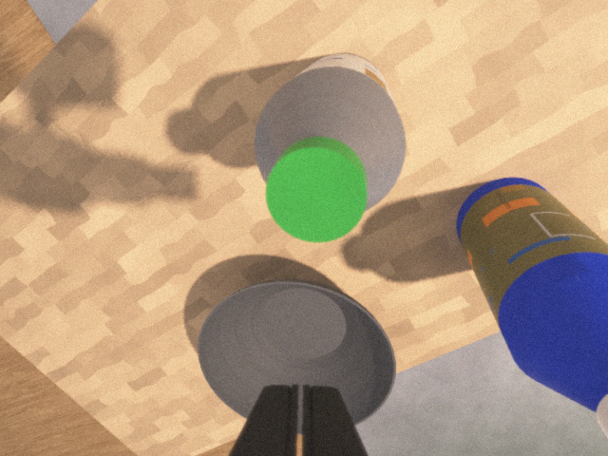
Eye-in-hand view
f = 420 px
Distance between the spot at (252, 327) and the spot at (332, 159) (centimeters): 27 centimeters
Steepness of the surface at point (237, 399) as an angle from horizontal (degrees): 66 degrees
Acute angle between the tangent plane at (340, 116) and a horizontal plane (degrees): 63 degrees
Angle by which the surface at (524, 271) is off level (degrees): 89 degrees
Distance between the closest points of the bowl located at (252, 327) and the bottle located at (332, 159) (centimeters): 8 centimeters
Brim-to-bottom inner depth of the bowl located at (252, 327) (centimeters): 5 centimeters
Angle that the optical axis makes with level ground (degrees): 63 degrees
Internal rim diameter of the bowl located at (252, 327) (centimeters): 15 centimeters
